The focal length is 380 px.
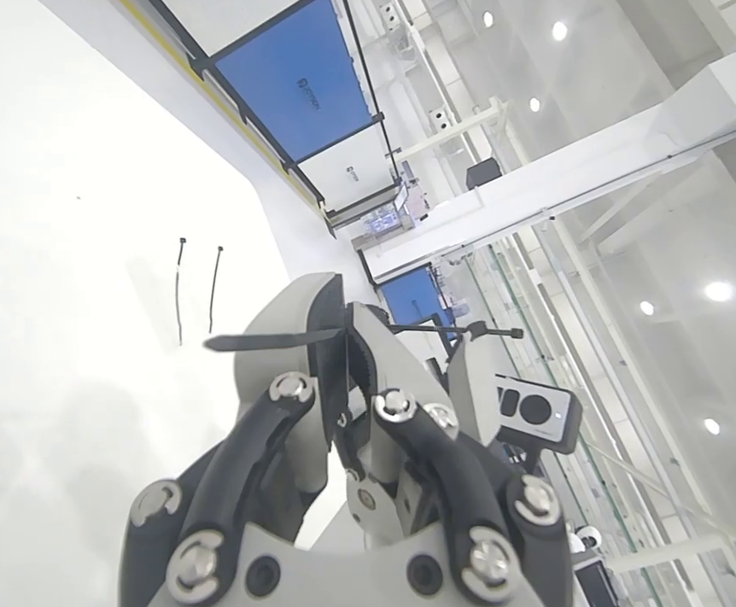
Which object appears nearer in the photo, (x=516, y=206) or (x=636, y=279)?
(x=516, y=206)

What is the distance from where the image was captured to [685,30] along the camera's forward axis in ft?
9.494

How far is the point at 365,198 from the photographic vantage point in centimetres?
327.5

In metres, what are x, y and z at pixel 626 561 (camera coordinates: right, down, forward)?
(2.820, 2.821, 4.612)

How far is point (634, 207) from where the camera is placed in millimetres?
3836

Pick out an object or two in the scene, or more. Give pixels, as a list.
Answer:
- black zip tie [268, 341]

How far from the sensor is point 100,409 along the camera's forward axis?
245 millimetres

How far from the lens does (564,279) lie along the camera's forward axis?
15.772 feet

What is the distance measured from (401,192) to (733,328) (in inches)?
115.93

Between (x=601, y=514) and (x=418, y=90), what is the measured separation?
5548 millimetres

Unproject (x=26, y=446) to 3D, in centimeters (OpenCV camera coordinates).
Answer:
(-18.5, 7.6, 19.5)

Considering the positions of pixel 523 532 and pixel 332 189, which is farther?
pixel 332 189

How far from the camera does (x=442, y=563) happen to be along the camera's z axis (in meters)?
0.065

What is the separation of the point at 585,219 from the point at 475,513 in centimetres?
496.5

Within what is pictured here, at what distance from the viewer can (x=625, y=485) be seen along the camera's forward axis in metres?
4.874

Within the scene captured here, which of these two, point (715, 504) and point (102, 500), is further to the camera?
point (715, 504)

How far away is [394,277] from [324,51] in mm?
2123

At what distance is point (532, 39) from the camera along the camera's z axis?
3.941 metres
